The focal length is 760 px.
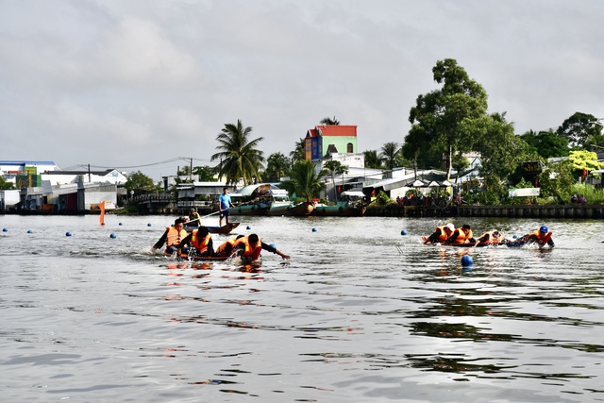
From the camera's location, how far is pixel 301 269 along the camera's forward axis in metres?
24.0

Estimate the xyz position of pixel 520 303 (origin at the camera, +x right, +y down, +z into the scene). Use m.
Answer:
(4.45, 2.08, 15.51)

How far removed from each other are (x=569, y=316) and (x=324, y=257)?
16138mm

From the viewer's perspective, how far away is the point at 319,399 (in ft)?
26.6

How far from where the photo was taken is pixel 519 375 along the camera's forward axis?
360 inches

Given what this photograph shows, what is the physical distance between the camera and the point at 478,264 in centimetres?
2491

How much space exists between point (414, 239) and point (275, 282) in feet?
71.8

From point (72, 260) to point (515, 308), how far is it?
18753 millimetres

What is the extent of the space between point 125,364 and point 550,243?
24.8 m

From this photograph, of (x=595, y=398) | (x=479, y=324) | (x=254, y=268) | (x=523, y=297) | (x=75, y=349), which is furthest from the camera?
(x=254, y=268)

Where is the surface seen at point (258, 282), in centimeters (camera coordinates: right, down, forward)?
(-115, 213, 1998)

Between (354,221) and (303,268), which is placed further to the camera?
(354,221)

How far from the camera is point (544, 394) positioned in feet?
27.2

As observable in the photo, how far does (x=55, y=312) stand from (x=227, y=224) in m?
28.2

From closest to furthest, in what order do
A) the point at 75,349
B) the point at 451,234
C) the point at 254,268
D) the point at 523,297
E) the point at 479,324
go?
the point at 75,349
the point at 479,324
the point at 523,297
the point at 254,268
the point at 451,234

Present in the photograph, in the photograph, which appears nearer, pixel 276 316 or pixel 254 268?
pixel 276 316

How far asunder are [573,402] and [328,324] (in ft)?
18.4

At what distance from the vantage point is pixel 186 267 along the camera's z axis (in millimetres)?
24766

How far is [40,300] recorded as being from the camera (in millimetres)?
16531

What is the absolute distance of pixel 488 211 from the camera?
7906 cm

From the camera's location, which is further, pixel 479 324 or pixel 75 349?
pixel 479 324

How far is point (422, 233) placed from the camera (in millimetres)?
47938

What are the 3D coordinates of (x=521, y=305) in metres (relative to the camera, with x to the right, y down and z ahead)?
(4.39, 2.08, 15.21)
